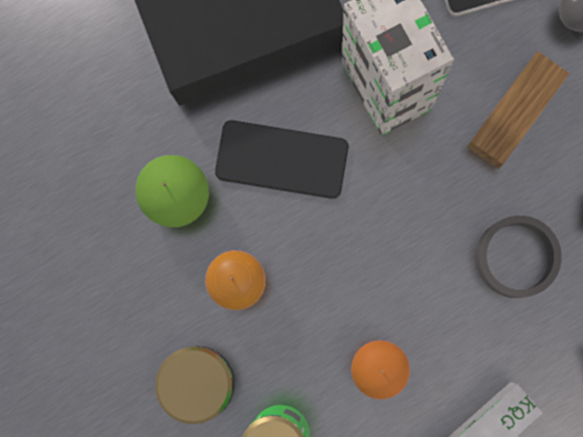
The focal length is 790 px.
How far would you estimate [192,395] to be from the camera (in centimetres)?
86.0

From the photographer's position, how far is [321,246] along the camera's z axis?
0.910m

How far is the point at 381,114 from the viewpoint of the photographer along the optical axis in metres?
0.856

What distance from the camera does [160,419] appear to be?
35.13 inches

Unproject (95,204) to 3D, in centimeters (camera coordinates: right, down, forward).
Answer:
(-22.7, -1.5, 93.1)

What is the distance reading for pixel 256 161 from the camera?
0.920 m

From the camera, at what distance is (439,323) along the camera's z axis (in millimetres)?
891

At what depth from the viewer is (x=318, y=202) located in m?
0.918

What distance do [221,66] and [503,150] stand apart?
1.080 feet

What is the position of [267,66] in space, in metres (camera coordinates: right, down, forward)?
(-0.028, -0.175, 0.924)

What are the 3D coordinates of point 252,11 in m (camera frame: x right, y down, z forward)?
(-0.043, -0.230, 0.895)

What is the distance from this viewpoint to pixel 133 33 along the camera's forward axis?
958mm

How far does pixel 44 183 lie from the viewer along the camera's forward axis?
0.938 m
